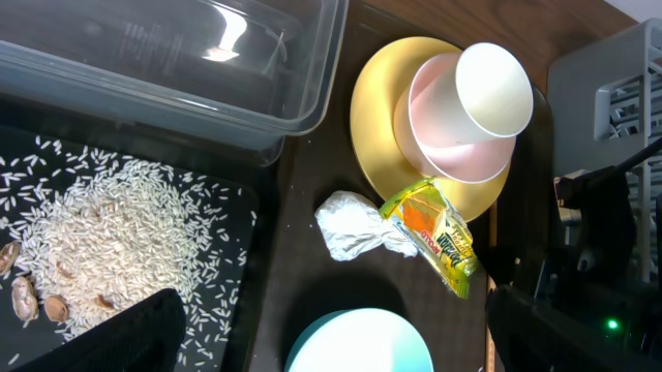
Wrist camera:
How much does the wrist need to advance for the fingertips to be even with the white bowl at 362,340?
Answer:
4.7 inches
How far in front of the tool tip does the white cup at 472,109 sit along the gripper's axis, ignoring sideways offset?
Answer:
7.2 inches
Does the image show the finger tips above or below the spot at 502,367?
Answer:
above
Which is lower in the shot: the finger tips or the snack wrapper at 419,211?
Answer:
the finger tips
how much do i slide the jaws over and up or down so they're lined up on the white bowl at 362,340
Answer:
1.0 inches right, then 6.4 inches down
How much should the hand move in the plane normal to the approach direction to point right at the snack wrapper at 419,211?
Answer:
2.8 inches right, then 2.7 inches down
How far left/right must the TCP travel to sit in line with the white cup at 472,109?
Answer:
4.1 inches right
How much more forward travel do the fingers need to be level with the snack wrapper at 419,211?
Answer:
6.7 inches
